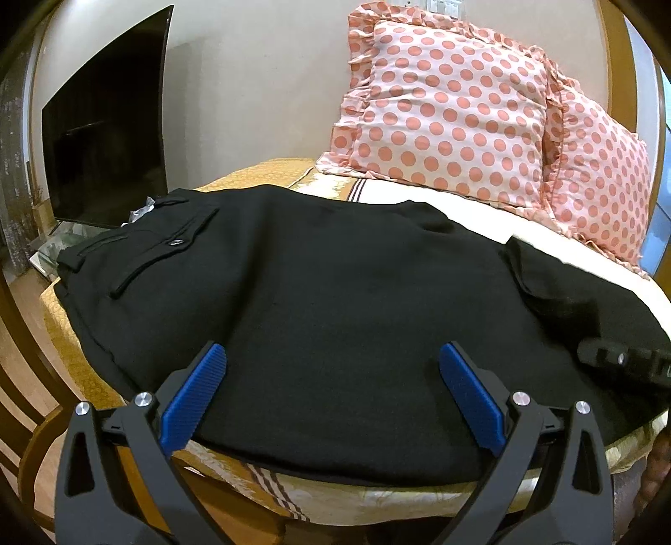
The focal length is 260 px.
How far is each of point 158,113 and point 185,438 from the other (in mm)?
707

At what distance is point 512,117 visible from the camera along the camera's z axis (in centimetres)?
35.2

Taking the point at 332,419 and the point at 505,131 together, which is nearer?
the point at 332,419

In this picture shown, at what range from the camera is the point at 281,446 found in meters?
0.080

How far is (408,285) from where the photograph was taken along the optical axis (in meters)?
0.162

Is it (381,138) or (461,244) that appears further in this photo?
(381,138)

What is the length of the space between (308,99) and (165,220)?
0.519 meters

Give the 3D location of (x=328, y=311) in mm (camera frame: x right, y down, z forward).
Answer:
(-3, 20, 141)

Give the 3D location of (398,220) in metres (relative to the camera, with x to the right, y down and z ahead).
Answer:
(0.060, -0.052, 0.237)

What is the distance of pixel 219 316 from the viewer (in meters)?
0.121

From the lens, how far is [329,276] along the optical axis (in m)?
0.167

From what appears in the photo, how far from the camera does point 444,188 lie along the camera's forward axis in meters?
0.438

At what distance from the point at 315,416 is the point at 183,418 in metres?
0.052

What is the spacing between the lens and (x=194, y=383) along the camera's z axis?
77 millimetres

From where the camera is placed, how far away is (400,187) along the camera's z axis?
0.428 meters

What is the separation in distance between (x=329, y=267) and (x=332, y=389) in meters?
0.090

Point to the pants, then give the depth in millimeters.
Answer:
[335,302], 147 millimeters

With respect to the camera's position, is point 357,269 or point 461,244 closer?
point 357,269

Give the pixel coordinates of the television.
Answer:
[105,138]
